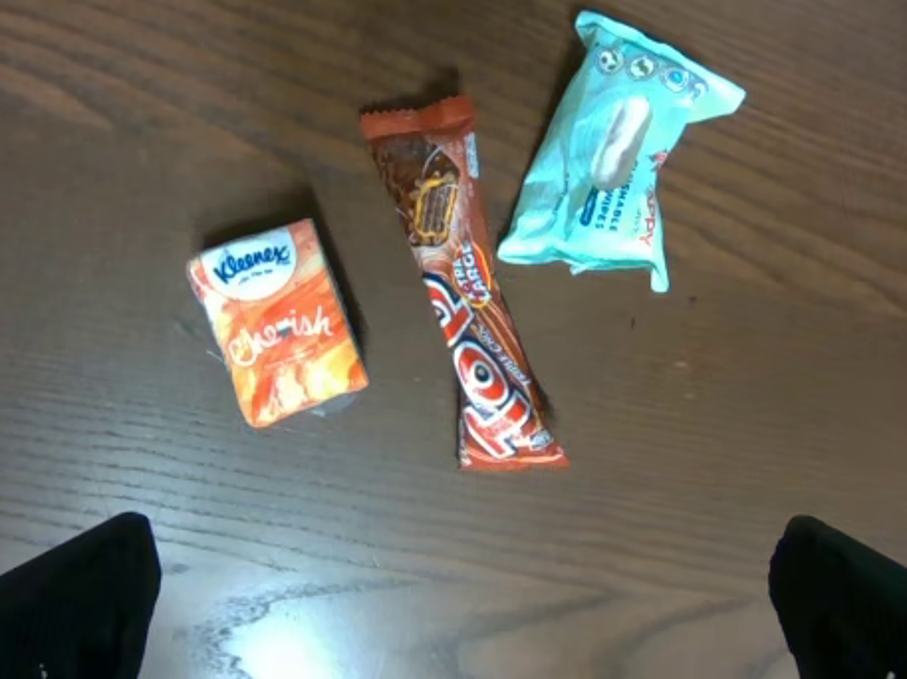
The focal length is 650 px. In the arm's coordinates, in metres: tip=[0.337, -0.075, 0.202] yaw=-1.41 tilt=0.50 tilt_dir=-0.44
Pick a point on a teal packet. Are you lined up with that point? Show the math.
Teal packet: pixel (642, 92)
Going straight down, the gripper lands at: (334, 386)
Error right in the image ≈ 0.132 m
Error up in the image ≈ 0.127 m
Image right, in the arm's axes = (cos(yaw), sin(yaw)) = (cos(-1.41), sin(-1.41)) = (0.160, -0.987)
Image up, in the arm's axes = (-sin(yaw), cos(yaw)) = (0.987, 0.160)
Move = error right × image right + error up × image up = 0.132 × (0.160, -0.987) + 0.127 × (0.987, 0.160) = (0.146, -0.110) m
Target = tip + move = (0.337, -0.075) + (0.146, -0.110) = (0.483, -0.185) m
Distance to move = √(0.146² + (-0.110)²) = 0.183 m
Lined up (within 0.02 m)? 0.183 ≥ 0.02, so no
